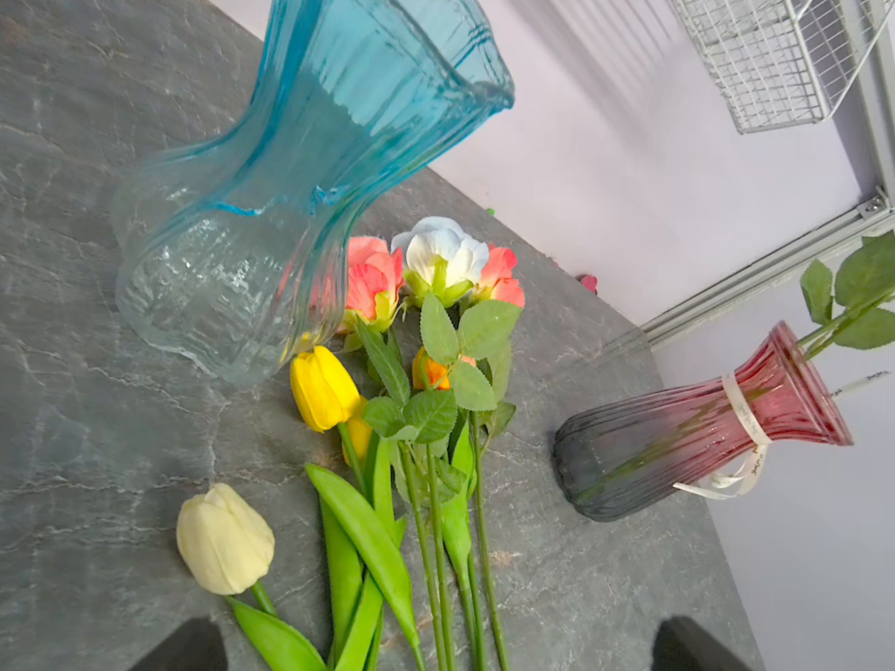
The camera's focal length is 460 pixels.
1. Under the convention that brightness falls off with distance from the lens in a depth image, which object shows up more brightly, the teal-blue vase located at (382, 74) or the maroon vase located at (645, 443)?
the teal-blue vase
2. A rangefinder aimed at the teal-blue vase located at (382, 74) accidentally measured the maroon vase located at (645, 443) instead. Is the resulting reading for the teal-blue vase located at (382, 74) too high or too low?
too high
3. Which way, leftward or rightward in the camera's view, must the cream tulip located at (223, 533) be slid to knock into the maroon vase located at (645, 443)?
rightward
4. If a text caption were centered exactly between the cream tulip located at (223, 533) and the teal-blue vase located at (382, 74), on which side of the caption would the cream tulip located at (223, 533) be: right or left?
left
